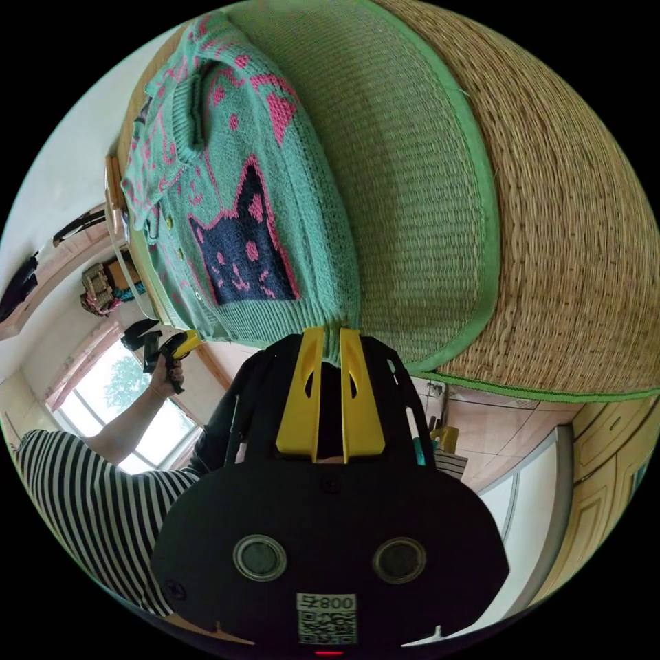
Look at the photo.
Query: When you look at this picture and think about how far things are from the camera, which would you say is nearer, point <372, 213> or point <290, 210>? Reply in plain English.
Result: Point <372, 213> is closer to the camera.
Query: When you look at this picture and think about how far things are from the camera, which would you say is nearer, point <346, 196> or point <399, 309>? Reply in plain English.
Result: Point <346, 196> is closer to the camera.
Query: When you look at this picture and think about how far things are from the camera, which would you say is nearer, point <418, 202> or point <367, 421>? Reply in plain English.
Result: Point <367, 421> is closer to the camera.
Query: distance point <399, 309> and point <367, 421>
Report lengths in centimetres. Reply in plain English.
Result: roughly 10.7 cm
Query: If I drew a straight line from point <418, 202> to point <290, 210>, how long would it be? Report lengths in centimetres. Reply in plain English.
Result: About 10.0 cm.
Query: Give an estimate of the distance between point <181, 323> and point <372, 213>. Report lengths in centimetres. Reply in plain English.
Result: roughly 74.6 cm
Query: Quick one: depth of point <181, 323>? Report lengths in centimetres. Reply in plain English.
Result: It's about 58.2 cm away.
